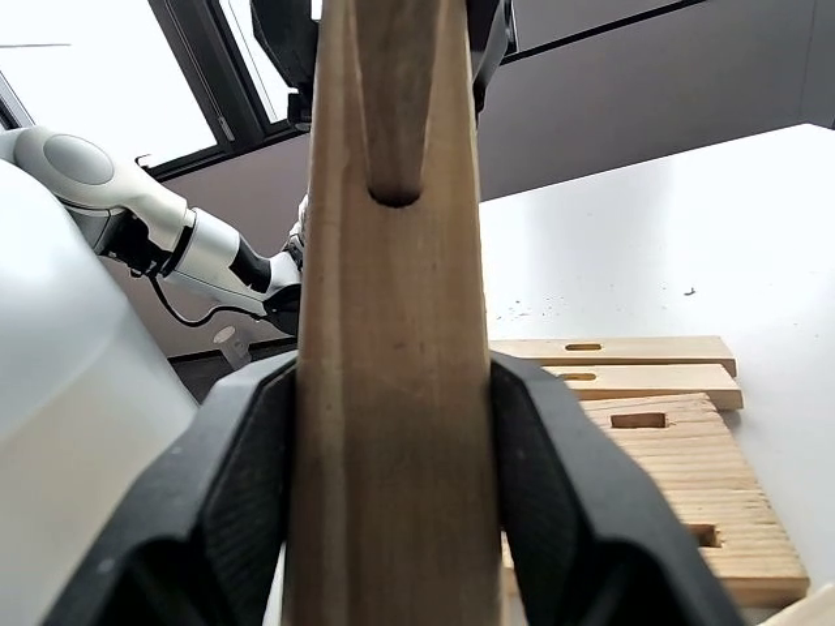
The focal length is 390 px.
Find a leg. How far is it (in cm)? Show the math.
Location: (393, 327)
Endpoints: (302, 312), (486, 313)
Apparent size = sqrt((486 - 302)**2 + (313 - 312)**2) = 184 px
Physical size ~ 4.1 cm
Depth = focal length * physical size / apparent size = 390 * 4.1 / 184 = 8.7 cm
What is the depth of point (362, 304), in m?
0.087
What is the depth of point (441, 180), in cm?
9.7
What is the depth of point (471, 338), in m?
0.086
